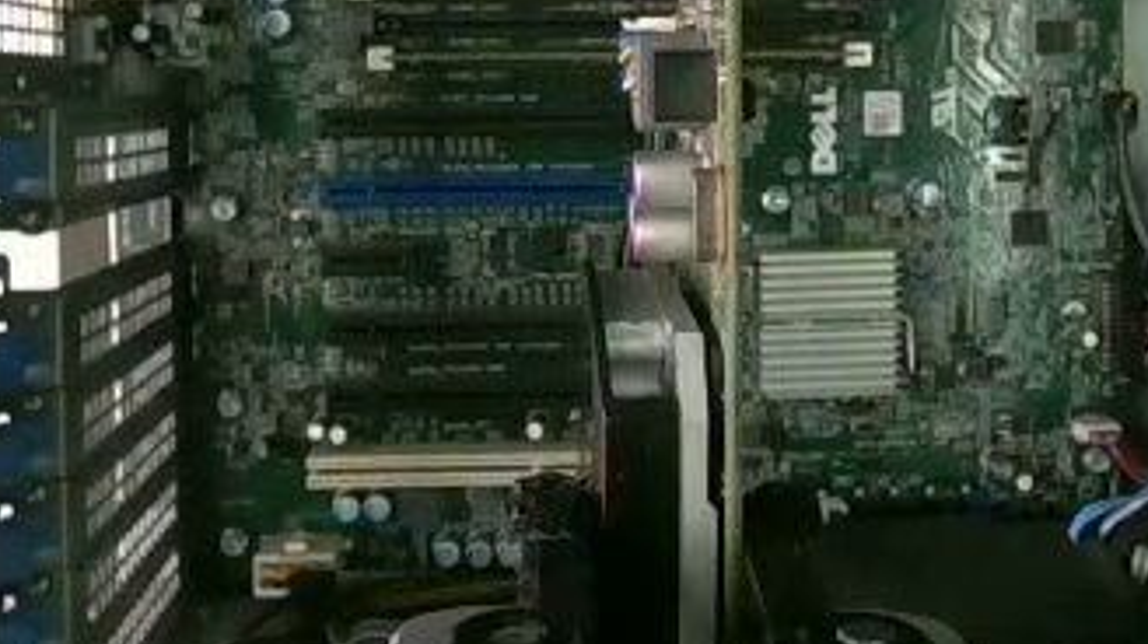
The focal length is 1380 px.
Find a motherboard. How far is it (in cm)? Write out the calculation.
Location: (439, 12)
Opposite edges: (110, 55), (1118, 22)
Apparent size = √((1118 - 110)² + (55 - 22)²) = 1009 px
Real size ≈ 30.1 cm
Depth = focal length × real size / apparent size = 1380 × 30.1 / 1009 = 41.2 cm
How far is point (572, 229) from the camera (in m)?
0.41
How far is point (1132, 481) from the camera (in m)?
0.42
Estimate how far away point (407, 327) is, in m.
0.41
